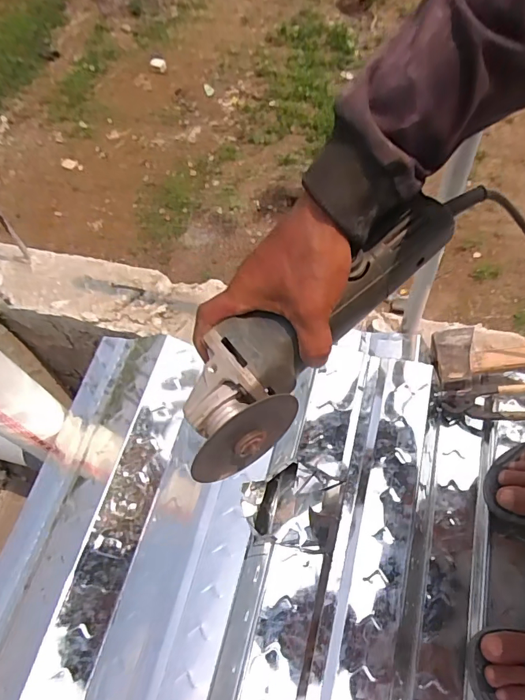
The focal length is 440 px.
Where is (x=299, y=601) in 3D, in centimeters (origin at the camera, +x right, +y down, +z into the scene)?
(3.5, 24.7, 36.9)

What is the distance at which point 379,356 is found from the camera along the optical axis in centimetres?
54.5

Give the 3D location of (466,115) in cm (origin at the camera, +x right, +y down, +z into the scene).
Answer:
(12.8, -13.0, 30.3)

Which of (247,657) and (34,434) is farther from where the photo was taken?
(34,434)

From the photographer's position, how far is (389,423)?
48.2cm

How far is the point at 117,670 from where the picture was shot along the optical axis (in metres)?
0.391

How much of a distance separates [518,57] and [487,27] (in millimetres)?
24

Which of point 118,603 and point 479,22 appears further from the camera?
point 118,603

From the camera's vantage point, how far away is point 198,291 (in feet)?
2.350

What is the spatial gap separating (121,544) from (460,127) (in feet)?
1.594

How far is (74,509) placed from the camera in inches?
19.66

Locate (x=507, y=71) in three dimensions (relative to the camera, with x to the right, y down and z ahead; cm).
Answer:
(14.4, -14.6, 28.8)

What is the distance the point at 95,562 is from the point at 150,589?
0.216 ft

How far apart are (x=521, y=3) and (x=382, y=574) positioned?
1.355ft

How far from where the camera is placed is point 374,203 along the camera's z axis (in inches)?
12.64

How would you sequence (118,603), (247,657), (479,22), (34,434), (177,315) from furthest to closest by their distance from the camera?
1. (177,315)
2. (34,434)
3. (118,603)
4. (247,657)
5. (479,22)

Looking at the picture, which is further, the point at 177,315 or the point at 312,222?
the point at 177,315

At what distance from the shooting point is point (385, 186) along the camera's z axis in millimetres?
314

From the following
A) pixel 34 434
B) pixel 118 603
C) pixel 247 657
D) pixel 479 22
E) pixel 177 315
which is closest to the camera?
pixel 479 22

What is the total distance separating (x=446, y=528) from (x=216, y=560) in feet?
0.876

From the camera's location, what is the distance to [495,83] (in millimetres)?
292

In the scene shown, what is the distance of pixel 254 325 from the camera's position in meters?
0.359

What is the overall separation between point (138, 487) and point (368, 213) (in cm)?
38.7
